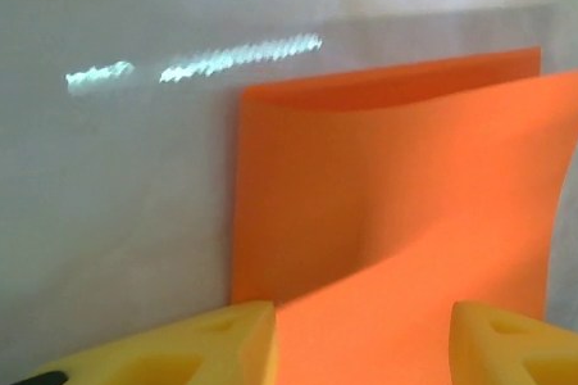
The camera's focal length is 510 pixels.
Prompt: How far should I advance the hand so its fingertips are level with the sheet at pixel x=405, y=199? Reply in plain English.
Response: About 2.4 centimetres along the axis.

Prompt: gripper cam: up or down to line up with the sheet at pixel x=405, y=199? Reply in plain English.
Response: The answer is up.

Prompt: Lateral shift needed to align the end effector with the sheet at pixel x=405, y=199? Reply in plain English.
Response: It comes to 0.9 centimetres right.

